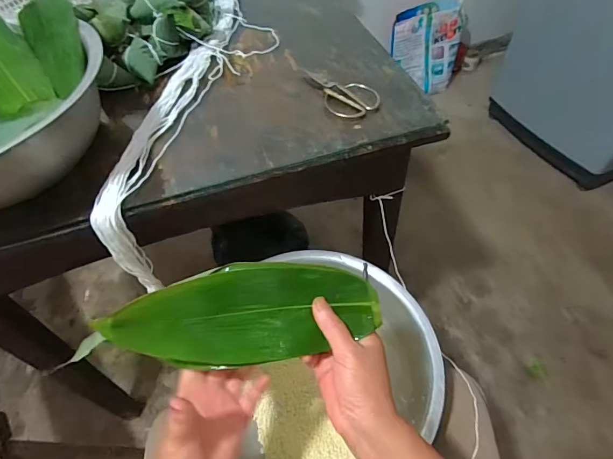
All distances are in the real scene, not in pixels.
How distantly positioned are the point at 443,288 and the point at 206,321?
1035 millimetres

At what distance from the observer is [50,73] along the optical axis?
0.50 metres

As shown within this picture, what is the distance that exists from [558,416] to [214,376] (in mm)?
1052

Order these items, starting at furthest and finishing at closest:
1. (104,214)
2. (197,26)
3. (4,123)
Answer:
(197,26) > (4,123) > (104,214)

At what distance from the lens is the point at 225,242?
1.09m

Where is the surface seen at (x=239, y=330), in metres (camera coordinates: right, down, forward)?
(-0.066, 0.100, 0.378)

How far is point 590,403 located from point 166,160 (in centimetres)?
121.6

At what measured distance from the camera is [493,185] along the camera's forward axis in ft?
5.22

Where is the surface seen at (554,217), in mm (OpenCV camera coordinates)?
(907, -44, 1457)

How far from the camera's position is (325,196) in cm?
64.1

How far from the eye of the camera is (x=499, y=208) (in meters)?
1.57

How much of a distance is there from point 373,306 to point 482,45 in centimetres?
201.6

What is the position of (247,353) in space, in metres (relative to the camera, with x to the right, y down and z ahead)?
(-0.058, 0.122, 0.376)

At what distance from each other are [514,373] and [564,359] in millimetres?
148

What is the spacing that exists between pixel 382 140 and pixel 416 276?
0.82 m

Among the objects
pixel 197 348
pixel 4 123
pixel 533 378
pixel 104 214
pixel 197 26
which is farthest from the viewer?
pixel 533 378

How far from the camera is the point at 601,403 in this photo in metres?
1.05

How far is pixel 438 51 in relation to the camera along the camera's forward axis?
1745mm

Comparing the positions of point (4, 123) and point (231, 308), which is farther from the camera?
point (4, 123)

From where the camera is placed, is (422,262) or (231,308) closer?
(231,308)

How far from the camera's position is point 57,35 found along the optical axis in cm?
50.8

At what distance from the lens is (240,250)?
43.34 inches
